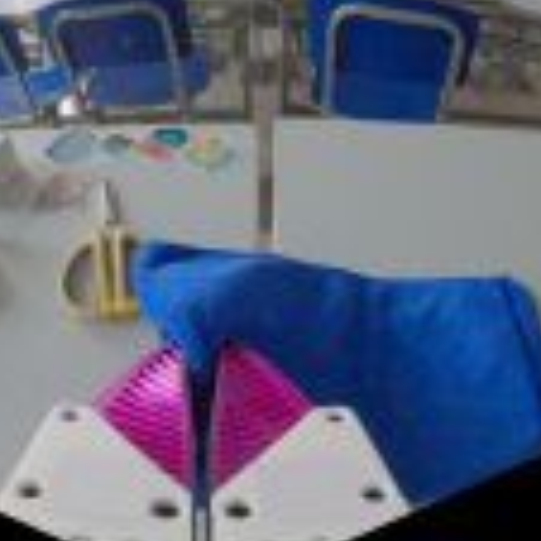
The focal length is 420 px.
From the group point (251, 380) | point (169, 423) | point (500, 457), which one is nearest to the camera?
point (169, 423)

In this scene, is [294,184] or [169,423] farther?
[294,184]

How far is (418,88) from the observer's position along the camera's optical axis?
90.3 cm

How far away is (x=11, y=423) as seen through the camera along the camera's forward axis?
22.3cm

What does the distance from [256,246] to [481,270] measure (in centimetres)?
18.6

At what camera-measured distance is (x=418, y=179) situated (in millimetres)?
378

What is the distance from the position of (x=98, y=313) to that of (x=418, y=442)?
22.3cm

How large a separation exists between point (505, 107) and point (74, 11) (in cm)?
214.8

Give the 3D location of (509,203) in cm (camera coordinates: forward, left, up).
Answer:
(35.8, -23.7, 5.1)

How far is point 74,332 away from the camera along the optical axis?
0.272 meters

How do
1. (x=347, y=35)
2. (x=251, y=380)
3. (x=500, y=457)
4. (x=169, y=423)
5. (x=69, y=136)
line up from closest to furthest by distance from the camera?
(x=169, y=423) → (x=251, y=380) → (x=500, y=457) → (x=69, y=136) → (x=347, y=35)

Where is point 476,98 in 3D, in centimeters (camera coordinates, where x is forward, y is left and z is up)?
(198.4, -118.3, 87.1)

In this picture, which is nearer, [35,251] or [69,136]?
[35,251]

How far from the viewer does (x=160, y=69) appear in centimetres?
95.8

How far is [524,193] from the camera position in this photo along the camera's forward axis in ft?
1.205

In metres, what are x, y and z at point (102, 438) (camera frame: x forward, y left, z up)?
(0.090, 0.038, -0.043)

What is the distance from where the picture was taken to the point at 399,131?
0.426 m

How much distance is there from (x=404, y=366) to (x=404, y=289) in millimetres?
57

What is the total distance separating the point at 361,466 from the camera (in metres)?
0.088

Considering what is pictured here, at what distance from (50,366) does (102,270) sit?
8.4 cm

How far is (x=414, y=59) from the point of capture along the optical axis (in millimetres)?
791

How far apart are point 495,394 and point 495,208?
20.0cm

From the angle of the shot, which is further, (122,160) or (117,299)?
(122,160)
